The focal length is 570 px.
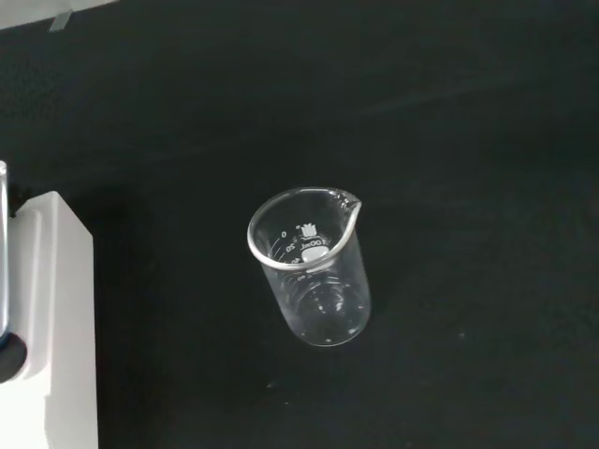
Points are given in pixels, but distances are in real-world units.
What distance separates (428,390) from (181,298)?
16.3 cm

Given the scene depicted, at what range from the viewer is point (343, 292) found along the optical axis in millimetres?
299

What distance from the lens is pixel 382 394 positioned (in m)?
0.292

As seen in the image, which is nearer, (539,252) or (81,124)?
(539,252)

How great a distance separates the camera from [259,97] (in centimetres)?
49.7

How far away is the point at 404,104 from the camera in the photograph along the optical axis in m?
0.449

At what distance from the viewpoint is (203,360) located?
1.080 feet

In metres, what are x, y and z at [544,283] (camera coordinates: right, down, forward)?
(0.133, 0.032, 0.317)

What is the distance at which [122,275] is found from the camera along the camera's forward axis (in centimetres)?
38.9

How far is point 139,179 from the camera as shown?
1.494 feet

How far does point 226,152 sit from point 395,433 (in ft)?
0.852

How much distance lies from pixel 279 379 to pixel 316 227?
0.278ft

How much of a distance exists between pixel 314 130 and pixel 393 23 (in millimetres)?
157

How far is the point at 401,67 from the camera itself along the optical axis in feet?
1.582

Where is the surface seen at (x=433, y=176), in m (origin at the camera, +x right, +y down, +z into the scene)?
(0.090, -0.034, 0.390)

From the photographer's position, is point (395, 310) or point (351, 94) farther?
point (351, 94)

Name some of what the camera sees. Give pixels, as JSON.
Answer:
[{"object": "beaker", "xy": [308, 270]}]

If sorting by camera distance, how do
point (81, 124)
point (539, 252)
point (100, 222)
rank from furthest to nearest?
point (81, 124) → point (100, 222) → point (539, 252)
